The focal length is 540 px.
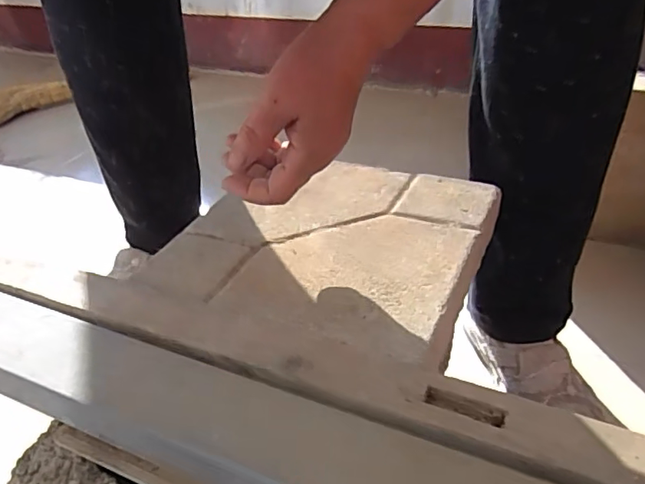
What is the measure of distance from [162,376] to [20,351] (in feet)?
0.35

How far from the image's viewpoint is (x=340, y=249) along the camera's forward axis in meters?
0.42

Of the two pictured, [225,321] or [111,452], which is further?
[225,321]

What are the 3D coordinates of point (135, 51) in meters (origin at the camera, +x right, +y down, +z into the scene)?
(-0.181, -0.181, 0.535)

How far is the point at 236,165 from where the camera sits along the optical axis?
0.36 meters

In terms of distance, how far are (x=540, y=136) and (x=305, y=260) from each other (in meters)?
0.22

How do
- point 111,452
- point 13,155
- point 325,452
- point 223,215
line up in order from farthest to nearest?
1. point 13,155
2. point 223,215
3. point 111,452
4. point 325,452

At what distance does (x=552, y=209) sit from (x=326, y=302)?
24.8 centimetres

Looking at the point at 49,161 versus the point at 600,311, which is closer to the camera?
the point at 600,311

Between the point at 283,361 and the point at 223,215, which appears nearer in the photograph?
the point at 283,361

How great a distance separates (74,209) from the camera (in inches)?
46.77

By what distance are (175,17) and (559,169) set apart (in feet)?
1.39

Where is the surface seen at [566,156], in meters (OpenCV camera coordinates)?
(0.205, -0.071, 0.469)

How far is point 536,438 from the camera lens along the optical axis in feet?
0.86

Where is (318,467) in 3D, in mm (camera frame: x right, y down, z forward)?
(-2, 116, 269)

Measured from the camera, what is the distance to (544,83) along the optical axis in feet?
1.42

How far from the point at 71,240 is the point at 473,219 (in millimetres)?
990

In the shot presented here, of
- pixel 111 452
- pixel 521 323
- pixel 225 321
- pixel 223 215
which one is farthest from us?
pixel 521 323

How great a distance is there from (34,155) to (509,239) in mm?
1021

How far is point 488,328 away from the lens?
56.2 cm

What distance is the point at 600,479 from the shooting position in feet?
0.80

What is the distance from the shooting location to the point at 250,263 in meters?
0.41

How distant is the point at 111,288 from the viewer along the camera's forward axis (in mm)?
394
